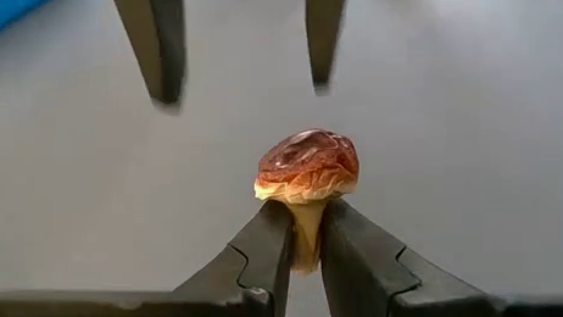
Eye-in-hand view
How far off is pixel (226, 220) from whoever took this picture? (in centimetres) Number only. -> 25.2
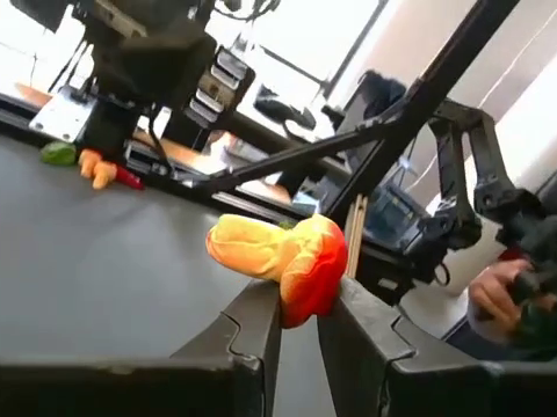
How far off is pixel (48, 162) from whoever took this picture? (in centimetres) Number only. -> 42.0
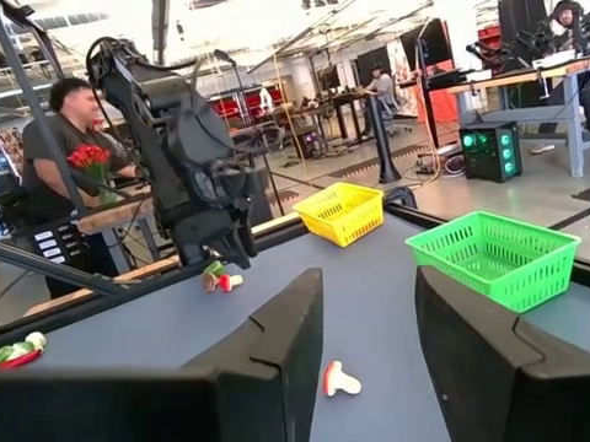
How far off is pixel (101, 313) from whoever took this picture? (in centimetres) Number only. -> 70.2
